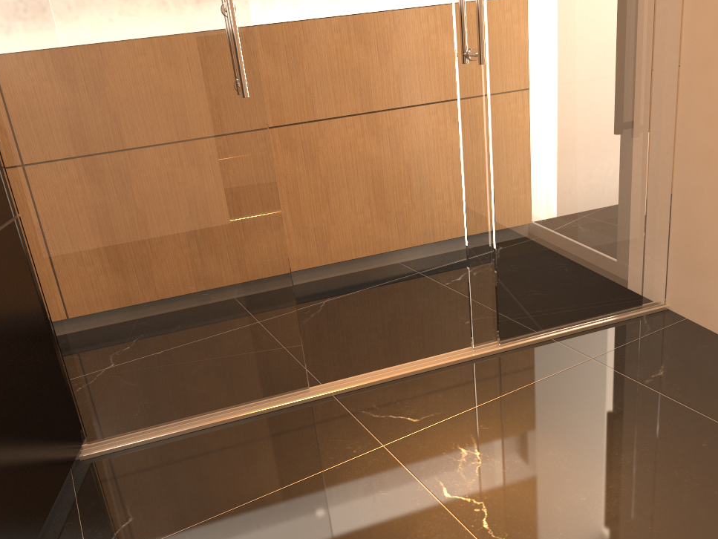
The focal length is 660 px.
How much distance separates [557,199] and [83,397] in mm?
2013

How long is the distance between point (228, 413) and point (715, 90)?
2298 millimetres

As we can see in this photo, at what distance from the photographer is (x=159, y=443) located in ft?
8.24

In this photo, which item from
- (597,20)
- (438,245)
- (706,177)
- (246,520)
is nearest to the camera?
(246,520)

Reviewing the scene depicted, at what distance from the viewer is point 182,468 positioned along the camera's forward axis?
7.69ft

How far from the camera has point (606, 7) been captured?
99.4 inches

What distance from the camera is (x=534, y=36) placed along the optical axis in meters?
2.48

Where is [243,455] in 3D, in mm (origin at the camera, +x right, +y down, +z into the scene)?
(-418, 671, 2378)

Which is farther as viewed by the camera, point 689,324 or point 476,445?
point 689,324

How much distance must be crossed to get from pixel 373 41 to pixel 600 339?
1.94 meters

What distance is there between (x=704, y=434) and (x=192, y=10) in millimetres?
2196

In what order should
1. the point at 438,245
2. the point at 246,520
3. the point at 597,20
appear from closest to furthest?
the point at 246,520 < the point at 597,20 < the point at 438,245

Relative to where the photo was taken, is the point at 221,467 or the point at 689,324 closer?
the point at 221,467

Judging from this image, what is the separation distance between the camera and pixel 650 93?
2.70 metres

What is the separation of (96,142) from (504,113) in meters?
1.48

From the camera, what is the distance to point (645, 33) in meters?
2.61

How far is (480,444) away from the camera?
2283 millimetres

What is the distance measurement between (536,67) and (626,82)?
1.38ft

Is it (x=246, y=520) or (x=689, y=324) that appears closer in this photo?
(x=246, y=520)

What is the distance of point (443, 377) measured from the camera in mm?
2728

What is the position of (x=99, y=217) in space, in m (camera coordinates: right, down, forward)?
(-0.89, -0.18, 2.25)

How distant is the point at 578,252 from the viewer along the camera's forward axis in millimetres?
2843

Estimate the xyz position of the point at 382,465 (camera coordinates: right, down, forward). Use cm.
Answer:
(8, 67, 223)
